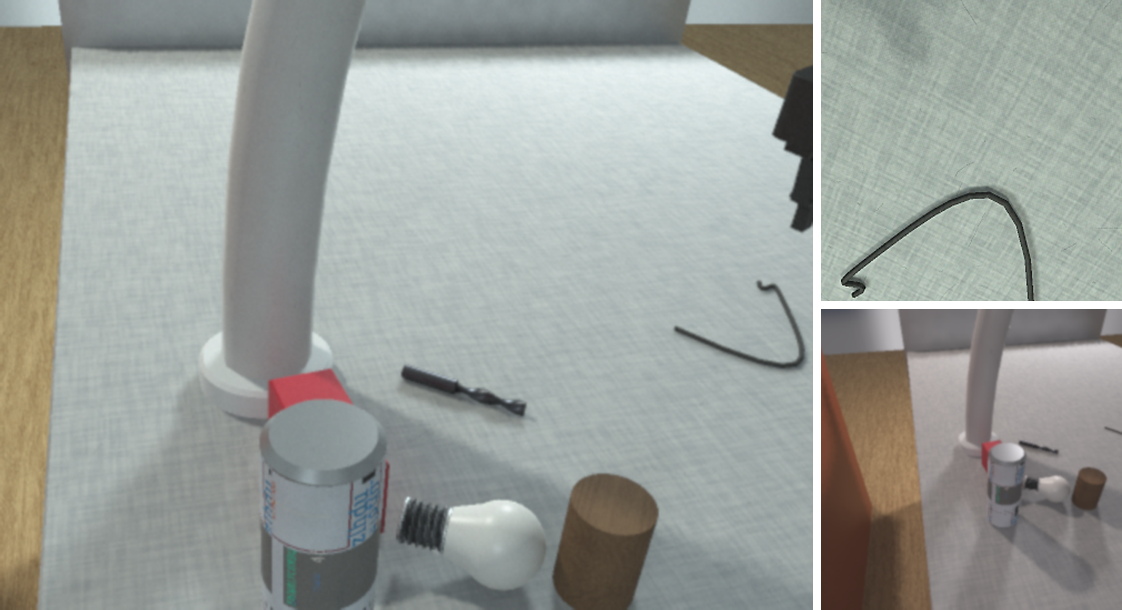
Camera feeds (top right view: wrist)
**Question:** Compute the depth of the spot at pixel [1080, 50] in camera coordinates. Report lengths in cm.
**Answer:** Estimated at 19.2 centimeters.

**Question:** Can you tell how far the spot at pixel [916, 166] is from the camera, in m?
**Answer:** 0.216 meters, roughly.

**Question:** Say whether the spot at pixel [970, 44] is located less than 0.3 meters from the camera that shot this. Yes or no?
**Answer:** yes

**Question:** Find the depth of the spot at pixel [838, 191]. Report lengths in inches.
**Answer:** Maybe 8.8 inches.

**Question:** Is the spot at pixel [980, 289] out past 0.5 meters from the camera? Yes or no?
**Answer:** no

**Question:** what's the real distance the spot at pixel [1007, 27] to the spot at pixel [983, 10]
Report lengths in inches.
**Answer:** Roughly 0.6 inches in a straight line.

